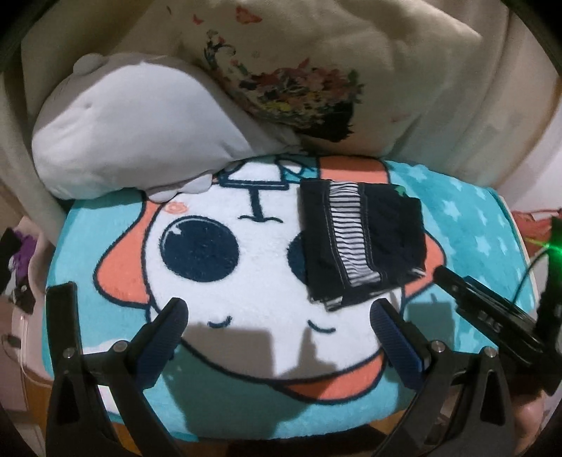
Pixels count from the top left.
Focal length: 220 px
1. How far does the surface at (416, 106) lie from the point of view of this shot? (Unit: millimetres)
About 222mm.
2. How far from the camera would you say the surface at (243, 203) is? (Unit: millimetres)
About 293mm.
3. What's the depth to the floral pillow at (316, 70)? (Unit: millimetres)
Answer "not visible" if you can't see it.
About 182mm.
4. Where in the image do you see the folded navy pants, and how far from the camera (in millimetres)? Answer "not visible" if you can't see it.
(362, 243), 237mm
5. Which one is more in the foreground, the white plush toy at (123, 134) or the surface at (141, 355)? Answer "not visible" if you can't see it.
The surface at (141, 355).
